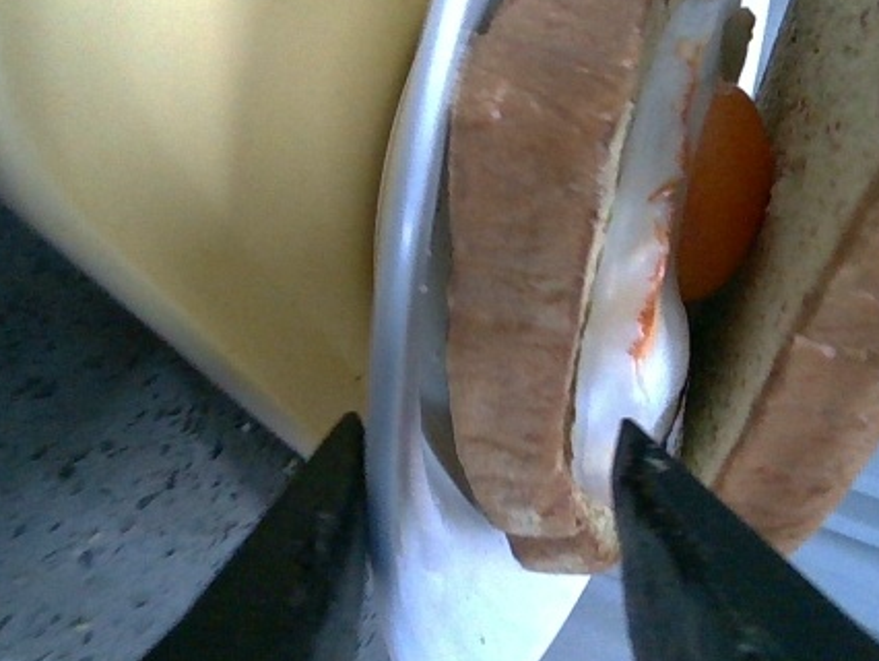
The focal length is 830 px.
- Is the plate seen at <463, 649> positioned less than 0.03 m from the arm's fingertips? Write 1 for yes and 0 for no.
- 0
